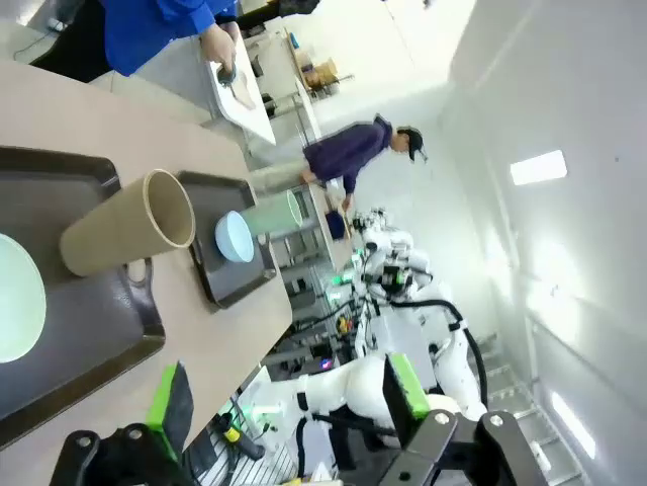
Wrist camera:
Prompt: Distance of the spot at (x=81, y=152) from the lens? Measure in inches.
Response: Approx. 17.7 inches

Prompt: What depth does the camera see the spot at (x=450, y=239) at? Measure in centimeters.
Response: Approx. 505.4 centimeters

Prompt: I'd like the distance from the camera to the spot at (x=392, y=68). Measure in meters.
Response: Approx. 3.828 meters

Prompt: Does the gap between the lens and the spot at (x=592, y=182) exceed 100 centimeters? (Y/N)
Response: Y

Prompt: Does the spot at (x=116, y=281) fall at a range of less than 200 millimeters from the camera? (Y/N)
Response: N

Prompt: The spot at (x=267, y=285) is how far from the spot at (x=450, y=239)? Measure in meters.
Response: Approx. 4.539 meters

